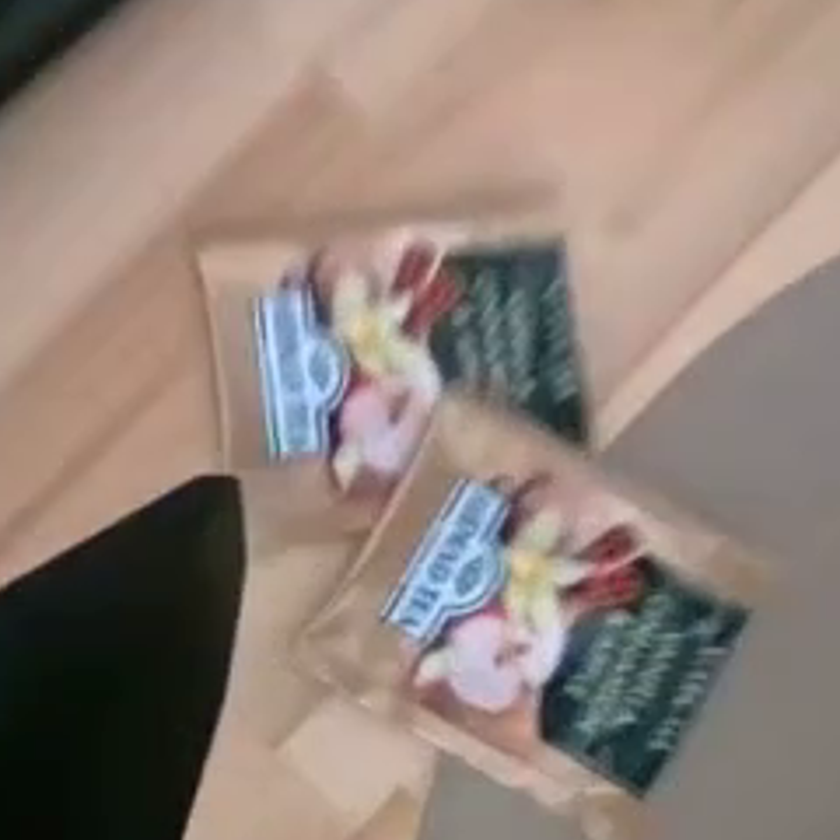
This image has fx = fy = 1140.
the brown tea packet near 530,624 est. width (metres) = 0.075
